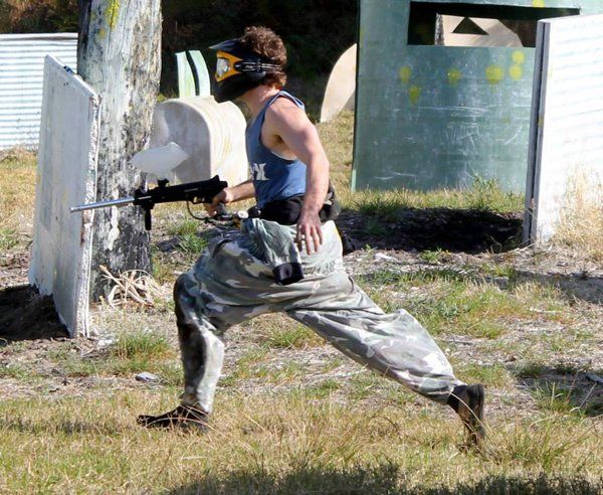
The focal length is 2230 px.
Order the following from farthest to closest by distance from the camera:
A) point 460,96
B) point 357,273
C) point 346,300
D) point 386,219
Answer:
point 460,96 → point 386,219 → point 357,273 → point 346,300

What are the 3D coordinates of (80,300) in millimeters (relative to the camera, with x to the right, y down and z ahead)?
(-1227, 293, 12391)

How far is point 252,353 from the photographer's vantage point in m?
12.3

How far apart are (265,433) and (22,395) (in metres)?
2.48

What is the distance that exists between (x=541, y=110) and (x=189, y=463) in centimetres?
897

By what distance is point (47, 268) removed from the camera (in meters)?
14.0

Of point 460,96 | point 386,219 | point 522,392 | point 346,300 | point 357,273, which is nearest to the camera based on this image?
point 346,300

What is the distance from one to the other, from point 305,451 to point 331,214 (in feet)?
3.46

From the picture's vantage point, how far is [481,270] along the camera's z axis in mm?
15687

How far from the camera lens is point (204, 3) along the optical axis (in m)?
42.3

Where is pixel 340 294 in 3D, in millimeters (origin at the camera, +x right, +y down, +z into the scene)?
(153, 185, 8820)

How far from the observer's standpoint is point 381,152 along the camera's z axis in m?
22.8

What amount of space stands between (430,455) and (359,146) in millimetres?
14614

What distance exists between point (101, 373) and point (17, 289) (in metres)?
3.24

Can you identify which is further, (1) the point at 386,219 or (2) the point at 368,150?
(2) the point at 368,150

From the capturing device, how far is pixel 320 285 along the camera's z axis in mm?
8727

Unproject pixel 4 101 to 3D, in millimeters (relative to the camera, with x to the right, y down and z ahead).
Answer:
(-3744, -1843, 28094)

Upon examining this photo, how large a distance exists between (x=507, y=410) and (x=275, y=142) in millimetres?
2283

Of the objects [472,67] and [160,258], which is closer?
[160,258]

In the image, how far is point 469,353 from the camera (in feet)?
40.2

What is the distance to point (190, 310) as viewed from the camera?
8914 mm

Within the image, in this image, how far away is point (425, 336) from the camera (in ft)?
29.1

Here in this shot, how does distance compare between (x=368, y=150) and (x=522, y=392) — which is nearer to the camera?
(x=522, y=392)
